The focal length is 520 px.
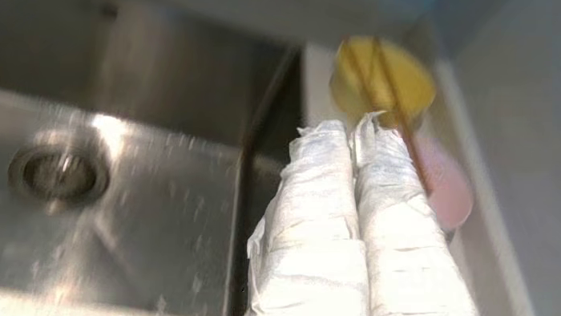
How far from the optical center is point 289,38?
0.661 m

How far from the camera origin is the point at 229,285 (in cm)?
62.8

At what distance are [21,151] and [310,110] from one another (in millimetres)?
387

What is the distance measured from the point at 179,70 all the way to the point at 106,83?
0.102 m

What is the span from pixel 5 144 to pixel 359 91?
45.7cm

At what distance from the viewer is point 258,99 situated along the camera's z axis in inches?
28.35

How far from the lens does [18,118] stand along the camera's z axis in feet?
2.320

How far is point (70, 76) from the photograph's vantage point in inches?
27.43

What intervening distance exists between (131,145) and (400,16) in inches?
16.85

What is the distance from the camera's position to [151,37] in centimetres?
65.7

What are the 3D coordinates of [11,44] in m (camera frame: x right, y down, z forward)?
(-0.340, -0.144, 0.665)

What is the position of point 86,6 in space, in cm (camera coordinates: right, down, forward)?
(-23.2, -18.2, 62.9)

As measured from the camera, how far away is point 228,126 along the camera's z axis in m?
0.754

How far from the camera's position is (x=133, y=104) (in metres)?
0.727
